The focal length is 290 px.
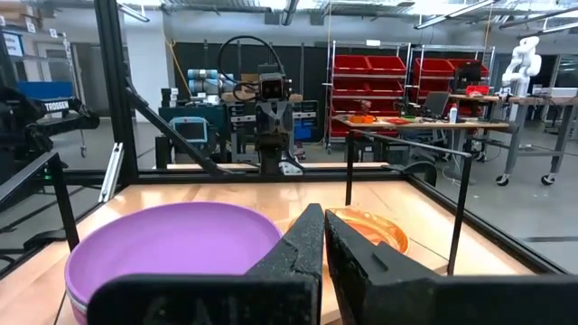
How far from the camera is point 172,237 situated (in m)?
0.32

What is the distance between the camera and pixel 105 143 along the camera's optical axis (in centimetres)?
359.0

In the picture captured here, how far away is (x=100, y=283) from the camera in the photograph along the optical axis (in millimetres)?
248

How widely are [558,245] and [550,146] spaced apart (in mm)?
2043

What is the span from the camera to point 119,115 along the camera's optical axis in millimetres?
665

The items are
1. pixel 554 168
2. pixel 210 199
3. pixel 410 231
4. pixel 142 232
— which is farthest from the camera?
pixel 554 168

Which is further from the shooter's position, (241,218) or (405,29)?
(405,29)

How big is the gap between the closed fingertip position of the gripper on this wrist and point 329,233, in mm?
21

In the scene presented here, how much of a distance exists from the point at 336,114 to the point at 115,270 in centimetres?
364.4

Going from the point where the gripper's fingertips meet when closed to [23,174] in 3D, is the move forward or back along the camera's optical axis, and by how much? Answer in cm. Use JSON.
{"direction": "forward", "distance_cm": 11.3}

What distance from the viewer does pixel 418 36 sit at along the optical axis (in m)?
4.38

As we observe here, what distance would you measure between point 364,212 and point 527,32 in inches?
228.69

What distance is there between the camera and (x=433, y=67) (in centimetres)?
389.8

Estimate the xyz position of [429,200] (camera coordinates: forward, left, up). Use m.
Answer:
(0.635, -0.303, -0.080)

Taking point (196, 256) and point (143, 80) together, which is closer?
point (196, 256)

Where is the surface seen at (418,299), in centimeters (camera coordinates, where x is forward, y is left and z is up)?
(4.1, -1.8, -1.9)

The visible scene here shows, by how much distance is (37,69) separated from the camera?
124.39 inches

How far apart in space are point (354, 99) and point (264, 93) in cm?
333.5

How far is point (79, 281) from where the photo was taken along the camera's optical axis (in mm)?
230

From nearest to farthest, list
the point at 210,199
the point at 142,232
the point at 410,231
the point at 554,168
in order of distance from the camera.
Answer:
1. the point at 142,232
2. the point at 410,231
3. the point at 210,199
4. the point at 554,168

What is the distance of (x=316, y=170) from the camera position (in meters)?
0.79

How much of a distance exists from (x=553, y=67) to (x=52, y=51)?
21.422 feet

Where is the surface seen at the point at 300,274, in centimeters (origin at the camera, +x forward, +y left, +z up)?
(5.8, -0.2, -2.2)

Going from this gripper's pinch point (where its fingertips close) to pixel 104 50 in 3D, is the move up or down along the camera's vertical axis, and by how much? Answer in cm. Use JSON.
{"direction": "up", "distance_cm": 26.9}

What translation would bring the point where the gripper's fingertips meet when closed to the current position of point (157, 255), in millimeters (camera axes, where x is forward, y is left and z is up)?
(191, 146, -75)

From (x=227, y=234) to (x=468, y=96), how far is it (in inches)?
155.79
